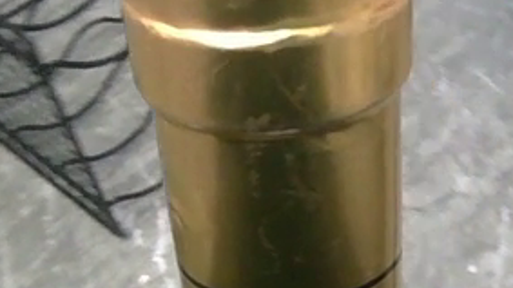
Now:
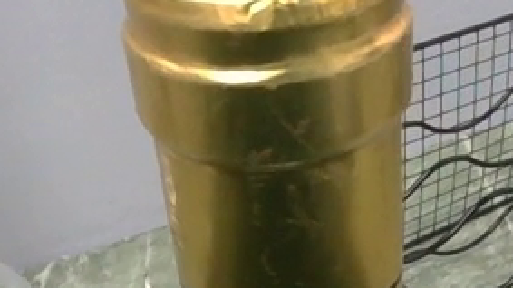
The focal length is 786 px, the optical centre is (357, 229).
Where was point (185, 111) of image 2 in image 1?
moved
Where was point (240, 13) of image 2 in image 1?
moved
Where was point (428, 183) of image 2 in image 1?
out of view
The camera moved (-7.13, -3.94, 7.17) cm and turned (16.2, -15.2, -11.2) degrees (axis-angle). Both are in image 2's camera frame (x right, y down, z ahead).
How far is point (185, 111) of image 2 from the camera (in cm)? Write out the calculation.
Match in image 1: it moved, so can't triangulate
Depth ≈ 7.2 cm
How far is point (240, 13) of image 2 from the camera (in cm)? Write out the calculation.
Match in image 1: it moved, so can't triangulate
Depth ≈ 6.7 cm
